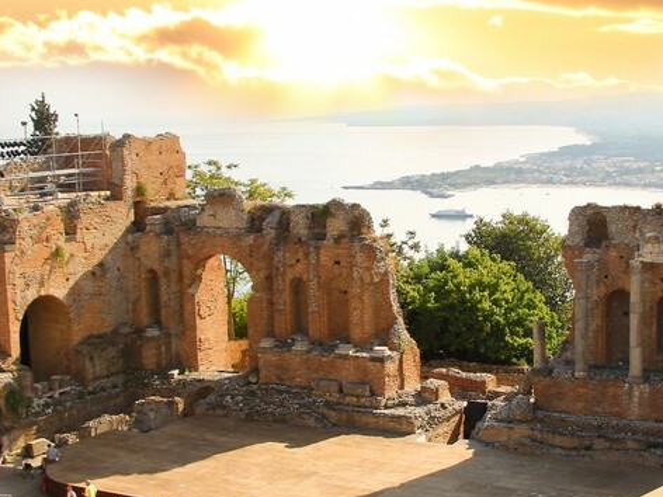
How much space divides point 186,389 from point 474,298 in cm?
966

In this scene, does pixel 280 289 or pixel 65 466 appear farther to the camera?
pixel 280 289

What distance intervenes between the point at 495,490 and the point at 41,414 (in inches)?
454

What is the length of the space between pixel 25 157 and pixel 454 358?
1437 cm

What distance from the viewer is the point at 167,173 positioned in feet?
110

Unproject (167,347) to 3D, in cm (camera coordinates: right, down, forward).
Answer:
(-438, 266, 3082)

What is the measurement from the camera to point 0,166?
34.1 m

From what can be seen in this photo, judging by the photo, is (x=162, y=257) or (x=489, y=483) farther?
(x=162, y=257)

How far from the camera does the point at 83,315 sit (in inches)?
1184

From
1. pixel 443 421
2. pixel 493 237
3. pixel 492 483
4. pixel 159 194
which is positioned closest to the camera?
pixel 492 483

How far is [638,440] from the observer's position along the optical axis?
23.3m

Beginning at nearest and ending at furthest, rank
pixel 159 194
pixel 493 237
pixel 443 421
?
pixel 443 421
pixel 159 194
pixel 493 237

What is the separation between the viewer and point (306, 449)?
25.1 m

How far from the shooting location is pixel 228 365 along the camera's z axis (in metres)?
32.7

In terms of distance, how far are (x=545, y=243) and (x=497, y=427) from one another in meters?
21.9

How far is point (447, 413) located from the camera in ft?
87.7

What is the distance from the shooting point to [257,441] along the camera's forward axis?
2586cm

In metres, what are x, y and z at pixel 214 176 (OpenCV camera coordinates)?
(-4.76, -2.94, 46.70)

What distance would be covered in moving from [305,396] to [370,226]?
446 centimetres

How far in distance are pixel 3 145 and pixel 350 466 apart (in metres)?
16.9

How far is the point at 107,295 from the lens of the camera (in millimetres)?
30646

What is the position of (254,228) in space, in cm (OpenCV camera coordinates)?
(-198, -53, 2972)

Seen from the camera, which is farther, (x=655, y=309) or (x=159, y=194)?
(x=159, y=194)
